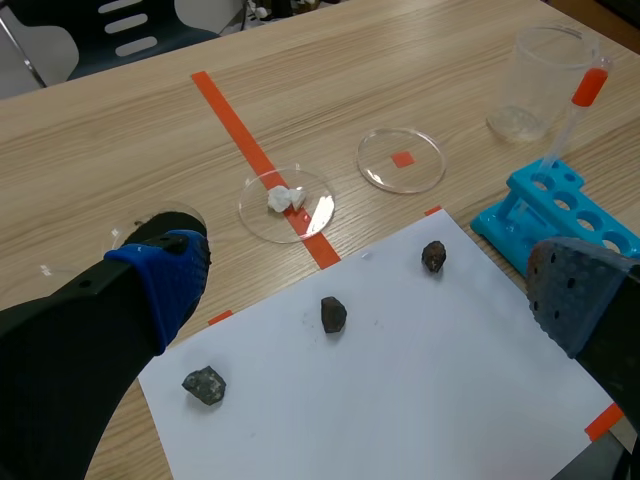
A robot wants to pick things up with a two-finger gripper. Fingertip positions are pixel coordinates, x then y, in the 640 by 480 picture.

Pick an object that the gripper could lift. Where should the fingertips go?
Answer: [[282, 223], [288, 185]]

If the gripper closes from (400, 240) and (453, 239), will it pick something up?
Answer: No

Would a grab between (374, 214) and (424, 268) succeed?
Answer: No

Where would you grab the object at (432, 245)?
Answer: [[409, 263], [452, 259]]

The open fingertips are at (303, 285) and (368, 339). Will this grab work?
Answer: Yes

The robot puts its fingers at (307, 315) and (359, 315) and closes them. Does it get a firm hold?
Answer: Yes

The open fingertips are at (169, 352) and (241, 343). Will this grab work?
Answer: No

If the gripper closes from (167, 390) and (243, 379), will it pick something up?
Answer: Yes

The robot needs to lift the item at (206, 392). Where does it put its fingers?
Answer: [[182, 412], [231, 365]]

